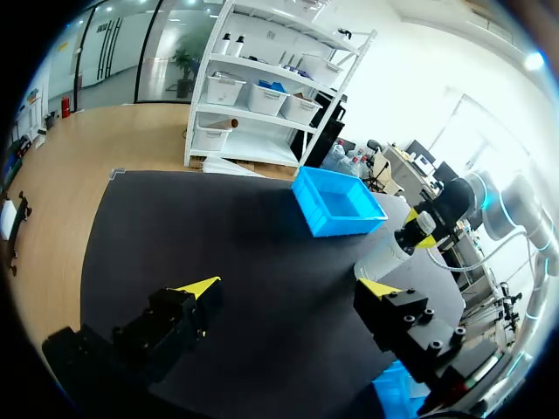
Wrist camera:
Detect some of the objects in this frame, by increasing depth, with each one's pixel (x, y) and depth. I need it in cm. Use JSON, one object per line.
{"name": "blue plastic bin", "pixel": [331, 202], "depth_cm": 52.1}
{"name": "white metal shelf", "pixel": [278, 71], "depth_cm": 94.3}
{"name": "white metal shelf", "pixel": [239, 110], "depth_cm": 113.4}
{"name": "brown cardboard tube", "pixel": [231, 123], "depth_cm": 123.7}
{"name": "white storage basket", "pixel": [204, 138], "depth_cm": 126.0}
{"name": "white storage basket", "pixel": [295, 108], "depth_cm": 129.8}
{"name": "white metal shelf", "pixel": [238, 145], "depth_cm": 154.0}
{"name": "black computer monitor", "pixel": [416, 147], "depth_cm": 240.6}

